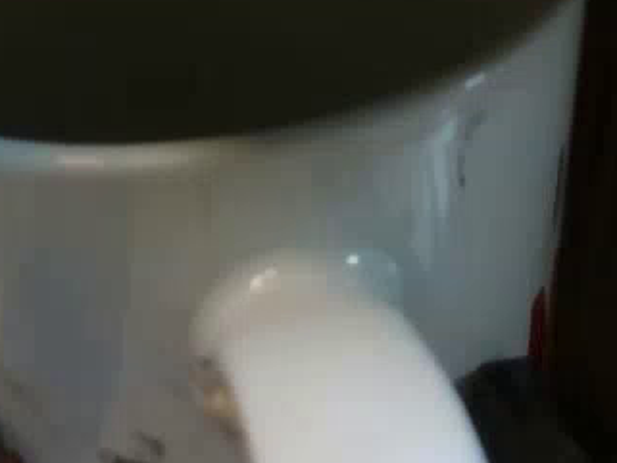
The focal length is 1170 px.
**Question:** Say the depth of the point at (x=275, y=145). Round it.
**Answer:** About 10 cm from the camera.

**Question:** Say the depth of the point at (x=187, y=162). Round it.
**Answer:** About 10 cm from the camera.

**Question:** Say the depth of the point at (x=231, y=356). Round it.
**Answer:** About 10 cm from the camera.

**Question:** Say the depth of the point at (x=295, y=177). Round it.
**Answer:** About 10 cm from the camera.

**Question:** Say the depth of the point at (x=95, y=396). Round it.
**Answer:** About 11 cm from the camera.

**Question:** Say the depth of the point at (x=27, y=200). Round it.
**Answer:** About 10 cm from the camera.

